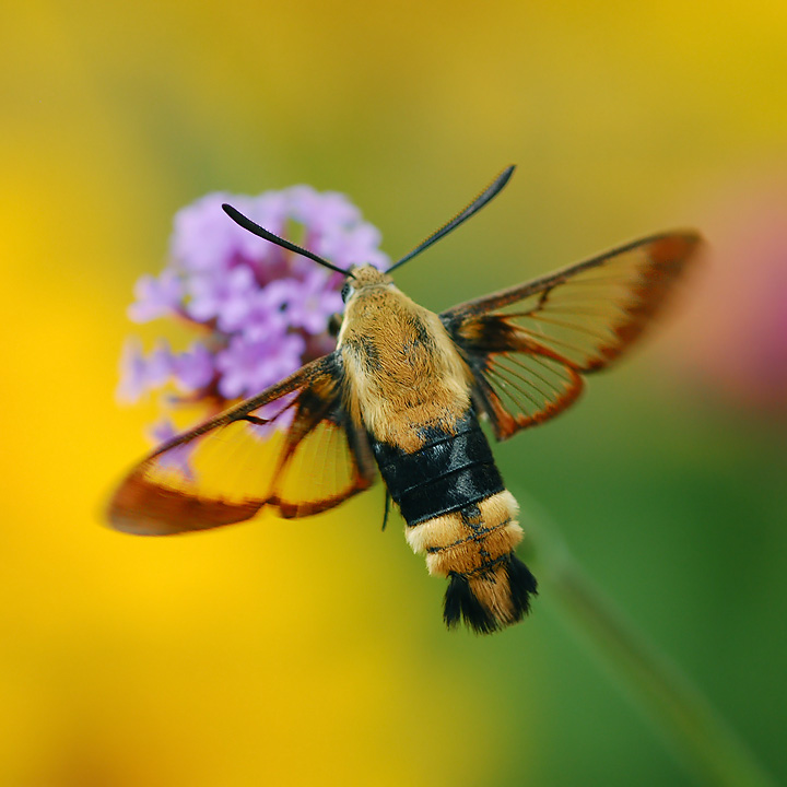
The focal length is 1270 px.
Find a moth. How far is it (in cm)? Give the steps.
Pixel: (414, 412)
Opposite edges: (121, 530), (694, 255)
Span in the image = sqrt((694 - 121)^2 + (530 - 255)^2) = 636 px
True span ≈ 4.1 cm
Distance = focal length * true span / span in the image = 1270 * 4.1 / 636 = 8.2 cm
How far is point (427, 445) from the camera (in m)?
0.08
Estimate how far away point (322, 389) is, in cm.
8.3
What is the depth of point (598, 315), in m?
0.09
